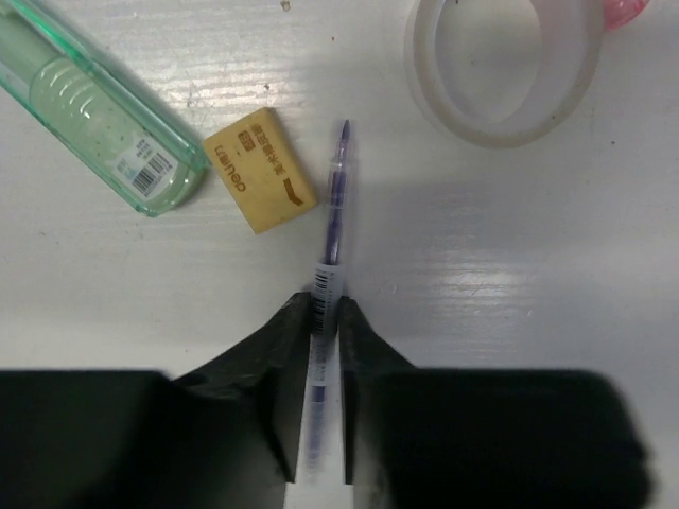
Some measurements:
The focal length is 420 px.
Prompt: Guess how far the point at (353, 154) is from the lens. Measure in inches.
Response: 5.3 in

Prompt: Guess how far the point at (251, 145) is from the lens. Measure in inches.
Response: 4.8 in

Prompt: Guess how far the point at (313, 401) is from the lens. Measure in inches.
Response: 6.5 in

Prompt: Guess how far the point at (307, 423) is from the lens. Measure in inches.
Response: 6.7 in

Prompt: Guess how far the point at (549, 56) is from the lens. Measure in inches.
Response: 4.8 in

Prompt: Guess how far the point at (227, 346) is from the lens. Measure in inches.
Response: 6.3 in

